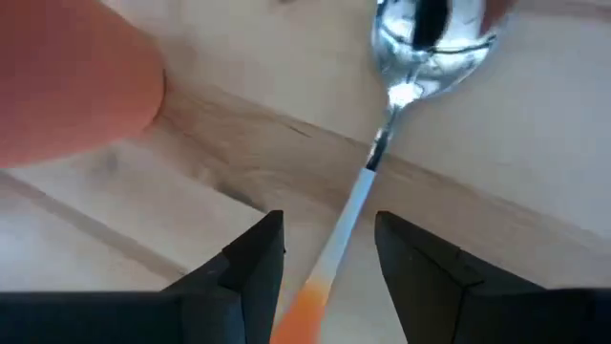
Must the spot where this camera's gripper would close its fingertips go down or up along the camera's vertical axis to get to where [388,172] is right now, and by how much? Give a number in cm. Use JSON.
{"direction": "up", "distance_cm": 1.9}

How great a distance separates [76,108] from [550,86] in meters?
0.16

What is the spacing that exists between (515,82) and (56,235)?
0.763 feet

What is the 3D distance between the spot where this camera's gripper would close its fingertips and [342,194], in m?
0.02

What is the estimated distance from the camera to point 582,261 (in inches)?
4.34

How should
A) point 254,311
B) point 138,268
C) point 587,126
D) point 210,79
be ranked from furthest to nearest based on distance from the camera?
point 138,268 > point 210,79 > point 587,126 > point 254,311

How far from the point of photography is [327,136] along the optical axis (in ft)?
0.42

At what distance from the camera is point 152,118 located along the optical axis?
0.15 m

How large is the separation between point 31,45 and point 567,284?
18.6 cm

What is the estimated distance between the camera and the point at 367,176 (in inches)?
4.90

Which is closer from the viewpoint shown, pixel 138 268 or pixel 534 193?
pixel 534 193

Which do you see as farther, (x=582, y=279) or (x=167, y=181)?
(x=167, y=181)

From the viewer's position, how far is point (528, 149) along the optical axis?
0.11 metres

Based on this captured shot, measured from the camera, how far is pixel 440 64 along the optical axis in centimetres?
10.4

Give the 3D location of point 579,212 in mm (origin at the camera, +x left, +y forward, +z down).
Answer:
(-97, 108, 14)

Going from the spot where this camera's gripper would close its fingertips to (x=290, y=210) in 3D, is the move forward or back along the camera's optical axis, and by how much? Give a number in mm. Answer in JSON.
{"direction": "forward", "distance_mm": 27}

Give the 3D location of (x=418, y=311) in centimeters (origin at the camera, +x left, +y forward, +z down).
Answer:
(-2.9, 7.7, 3.4)

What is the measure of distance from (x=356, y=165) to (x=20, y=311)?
0.11m

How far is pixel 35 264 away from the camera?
0.594 feet

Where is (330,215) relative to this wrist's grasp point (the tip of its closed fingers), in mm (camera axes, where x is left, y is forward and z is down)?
(-1, 22, -1)

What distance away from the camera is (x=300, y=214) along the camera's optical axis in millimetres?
135

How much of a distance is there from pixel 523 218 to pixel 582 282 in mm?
30

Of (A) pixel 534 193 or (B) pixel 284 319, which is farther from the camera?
(B) pixel 284 319

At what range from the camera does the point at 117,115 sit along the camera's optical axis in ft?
0.41

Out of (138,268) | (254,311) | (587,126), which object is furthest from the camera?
(138,268)

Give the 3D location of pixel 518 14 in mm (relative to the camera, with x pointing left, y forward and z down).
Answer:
(-73, 105, -54)
